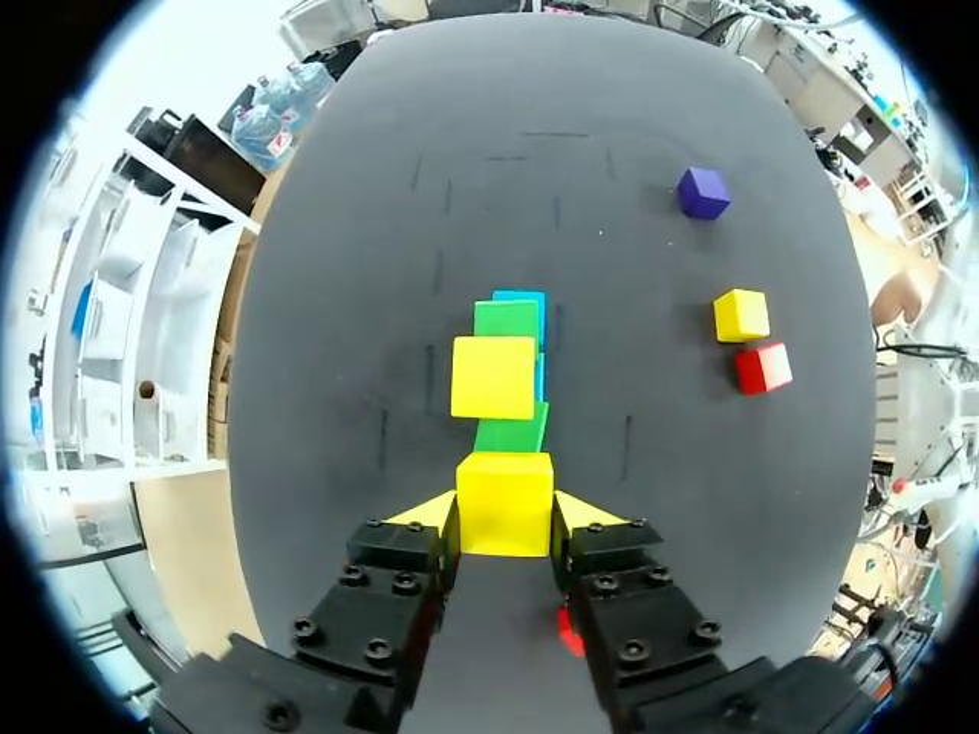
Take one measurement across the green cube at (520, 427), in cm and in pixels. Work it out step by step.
True size: about 3.0 cm
Edge pixels: (478, 427), (545, 427)
Size in the image = 545 - 478 = 67 px
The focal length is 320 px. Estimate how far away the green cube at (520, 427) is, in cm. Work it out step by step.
Distance from the camera = focal length * true size / size in the image = 320 * 3.0 / 67 = 14.3 cm
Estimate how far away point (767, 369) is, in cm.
16.0
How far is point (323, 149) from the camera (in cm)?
25.2
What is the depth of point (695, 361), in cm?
19.5
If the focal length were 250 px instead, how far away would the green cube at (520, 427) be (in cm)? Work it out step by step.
Distance from the camera = focal length * true size / size in the image = 250 * 3.0 / 67 = 11.2 cm
